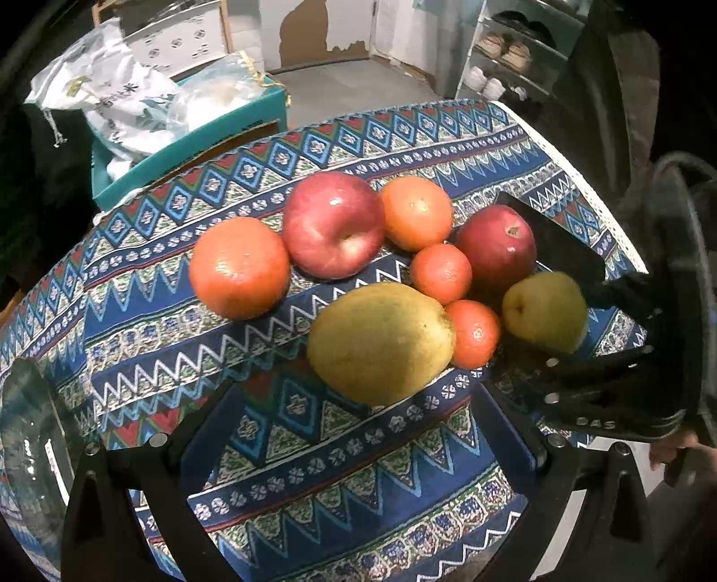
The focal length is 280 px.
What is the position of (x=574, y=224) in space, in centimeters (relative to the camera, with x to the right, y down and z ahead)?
(26.7, -9.6, 24.9)

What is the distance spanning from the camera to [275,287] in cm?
16.1

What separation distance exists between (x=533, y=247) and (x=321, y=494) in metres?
0.226

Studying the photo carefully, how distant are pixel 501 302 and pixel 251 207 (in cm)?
22.3

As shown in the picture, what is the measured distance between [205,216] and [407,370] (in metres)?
0.206

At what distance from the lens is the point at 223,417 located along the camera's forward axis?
0.087 meters

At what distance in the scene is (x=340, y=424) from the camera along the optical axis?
0.162 m

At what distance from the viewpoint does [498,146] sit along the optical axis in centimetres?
28.8

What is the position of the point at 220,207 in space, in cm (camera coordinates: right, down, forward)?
(-12.0, -8.3, 21.1)

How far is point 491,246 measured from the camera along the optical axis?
0.175 meters

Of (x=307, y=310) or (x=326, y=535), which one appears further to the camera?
(x=307, y=310)

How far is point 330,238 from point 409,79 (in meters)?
1.545

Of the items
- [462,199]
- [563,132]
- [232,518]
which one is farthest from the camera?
[563,132]

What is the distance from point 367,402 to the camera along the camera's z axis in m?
0.137

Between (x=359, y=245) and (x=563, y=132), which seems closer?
(x=359, y=245)

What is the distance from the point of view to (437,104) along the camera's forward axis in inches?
11.35

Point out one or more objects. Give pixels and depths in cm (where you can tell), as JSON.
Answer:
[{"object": "shoe shelf", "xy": [507, 49]}, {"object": "patterned tablecloth", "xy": [314, 470], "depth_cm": 14.5}, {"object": "big pear", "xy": [381, 340], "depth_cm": 12.8}, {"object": "teal box", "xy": [188, 157], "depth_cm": 31.2}, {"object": "glass bowl", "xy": [27, 448]}, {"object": "red apple", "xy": [334, 224], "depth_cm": 15.5}]

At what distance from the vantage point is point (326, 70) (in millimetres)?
1089
